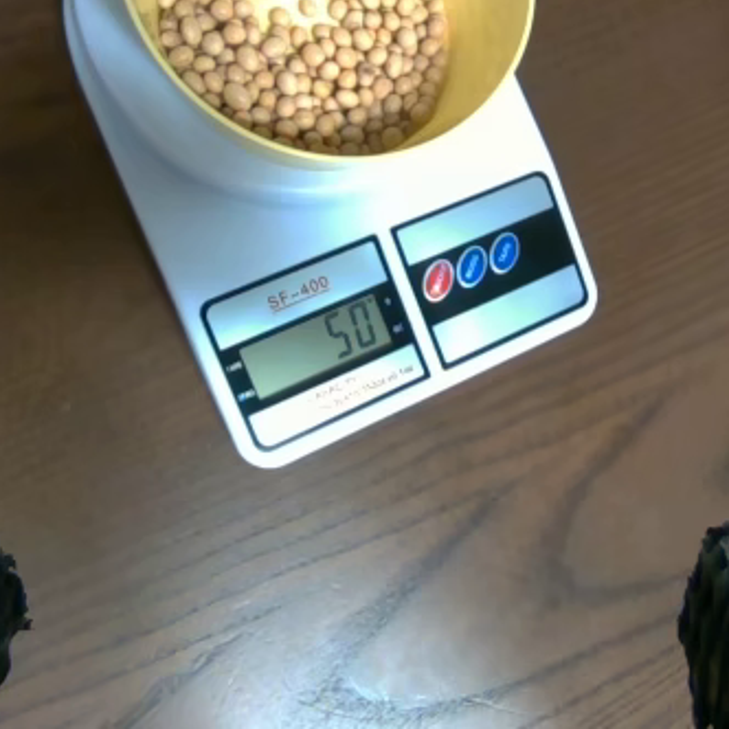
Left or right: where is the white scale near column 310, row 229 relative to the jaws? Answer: left
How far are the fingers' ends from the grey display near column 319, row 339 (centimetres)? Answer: 15.7
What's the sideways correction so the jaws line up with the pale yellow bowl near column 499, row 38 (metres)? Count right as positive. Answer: 0.044
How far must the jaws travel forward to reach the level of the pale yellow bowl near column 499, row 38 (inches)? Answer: 6.5
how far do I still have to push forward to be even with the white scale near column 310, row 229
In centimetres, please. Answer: 16.8
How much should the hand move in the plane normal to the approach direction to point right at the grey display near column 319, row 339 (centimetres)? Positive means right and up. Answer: [-1.3, -3.9]
